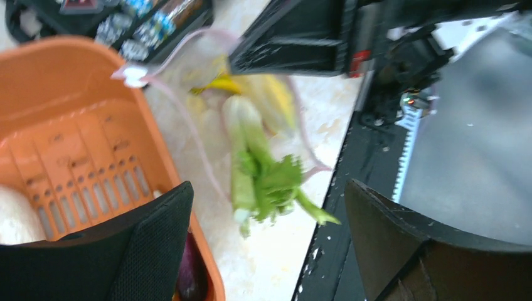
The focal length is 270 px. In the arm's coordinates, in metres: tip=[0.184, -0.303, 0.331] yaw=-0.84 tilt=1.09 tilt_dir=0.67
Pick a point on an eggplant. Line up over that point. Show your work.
Eggplant: at (192, 278)
Spot straight below the gripper: (259, 194)
Offset right in the image ≈ -0.073 m
Offset up in the image ≈ -0.104 m
Image right, in the arm's axes = (cos(yaw), sin(yaw)) = (cos(-0.84), sin(-0.84)) = (0.667, -0.745)
Image up, in the arm's axes = (-sin(yaw), cos(yaw)) = (0.745, 0.667)
Move = offset right · image right + offset up · image up = -0.073 · (0.667, -0.745) + (-0.104) · (0.745, 0.667) = (-0.126, -0.015) m
Target = tip + move = (0.184, -0.303) + (-0.126, -0.015) = (0.058, -0.318) m
Distance to move = √((-0.126)² + (-0.015)²) = 0.127 m
Lined up to begin with (within 0.02 m)? 0.127 ≥ 0.02, so no
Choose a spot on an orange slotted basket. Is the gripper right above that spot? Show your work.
Orange slotted basket: at (85, 159)
Spot straight below the gripper: (259, 194)
Offset right in the image ≈ -0.252 m
Offset up in the image ≈ 0.062 m
Image right, in the arm's axes = (cos(yaw), sin(yaw)) = (cos(-0.84), sin(-0.84)) = (0.667, -0.745)
Image up, in the arm's axes = (-sin(yaw), cos(yaw)) = (0.745, 0.667)
Move = offset right · image right + offset up · image up = -0.252 · (0.667, -0.745) + 0.062 · (0.745, 0.667) = (-0.122, 0.229) m
Target = tip + move = (0.184, -0.303) + (-0.122, 0.229) = (0.062, -0.074) m
Distance to move = √((-0.122)² + 0.229²) = 0.259 m
Lined up (within 0.02 m)? 0.259 ≥ 0.02, so no
